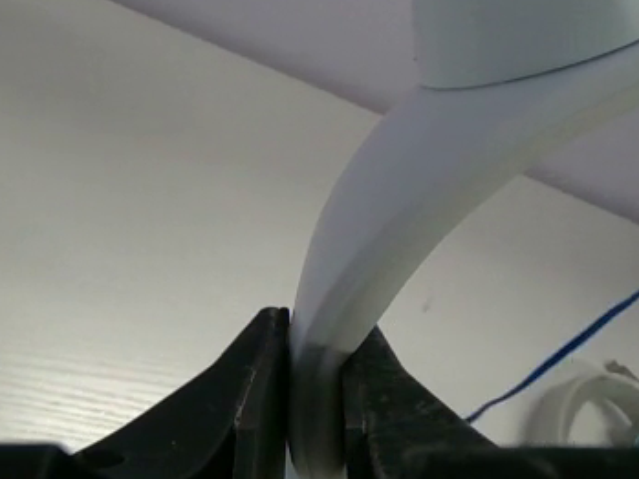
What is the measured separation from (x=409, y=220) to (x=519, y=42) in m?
0.026

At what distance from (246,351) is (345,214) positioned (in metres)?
0.029

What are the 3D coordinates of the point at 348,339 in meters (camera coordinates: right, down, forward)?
(0.004, 0.015, 0.109)

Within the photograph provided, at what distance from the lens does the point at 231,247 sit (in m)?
0.554

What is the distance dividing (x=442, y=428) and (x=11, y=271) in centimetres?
42.9

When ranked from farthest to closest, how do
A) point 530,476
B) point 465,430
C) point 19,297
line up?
point 19,297 → point 465,430 → point 530,476

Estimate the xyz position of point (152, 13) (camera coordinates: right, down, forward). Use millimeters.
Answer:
(-136, -186, 593)

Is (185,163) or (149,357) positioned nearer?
(149,357)

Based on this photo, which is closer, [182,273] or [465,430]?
[465,430]

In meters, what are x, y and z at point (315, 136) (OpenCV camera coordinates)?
(-0.003, -0.093, 0.644)

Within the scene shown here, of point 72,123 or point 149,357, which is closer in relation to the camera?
point 149,357

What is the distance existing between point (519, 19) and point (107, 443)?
0.069 metres

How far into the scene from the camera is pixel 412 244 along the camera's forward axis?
9.8cm

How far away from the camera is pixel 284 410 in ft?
0.408

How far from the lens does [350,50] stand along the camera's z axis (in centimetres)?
62.1

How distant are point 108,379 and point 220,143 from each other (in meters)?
0.214

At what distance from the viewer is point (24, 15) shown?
0.533 m

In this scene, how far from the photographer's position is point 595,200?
0.837 meters

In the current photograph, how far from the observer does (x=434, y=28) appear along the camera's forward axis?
0.308 feet

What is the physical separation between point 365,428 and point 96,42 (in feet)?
1.750

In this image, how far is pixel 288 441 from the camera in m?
0.126

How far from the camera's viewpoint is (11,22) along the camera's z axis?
0.525m

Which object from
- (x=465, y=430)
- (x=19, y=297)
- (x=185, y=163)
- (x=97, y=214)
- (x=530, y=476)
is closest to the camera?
(x=530, y=476)
